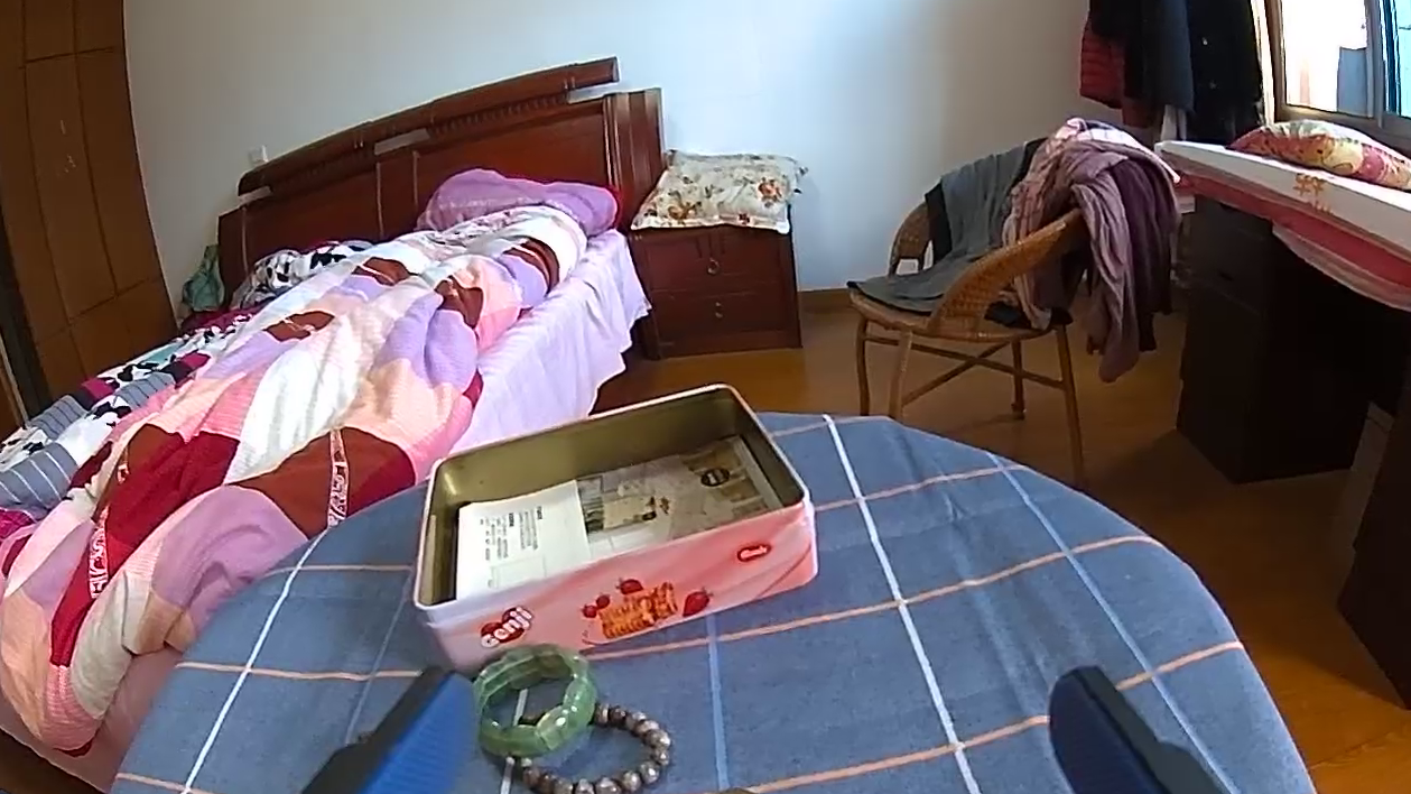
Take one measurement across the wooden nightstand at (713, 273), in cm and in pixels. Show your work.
True size ≈ 41.9 cm
Endpoints: (710, 228), (720, 351)
Size in pixels = √((720 − 710)² + (351 − 228)²) = 123 px
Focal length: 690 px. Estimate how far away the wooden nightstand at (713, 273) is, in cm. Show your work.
Distance from the camera = focal length × true size ÷ size in pixels = 690 × 41.9 ÷ 123 = 235.0 cm
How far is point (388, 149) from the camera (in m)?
2.154
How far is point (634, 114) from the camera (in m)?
2.089
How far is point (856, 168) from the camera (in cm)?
231.7
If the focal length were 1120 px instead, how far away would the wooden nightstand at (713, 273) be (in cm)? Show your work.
Distance from the camera = focal length × true size ÷ size in pixels = 1120 × 41.9 ÷ 123 = 381.5 cm
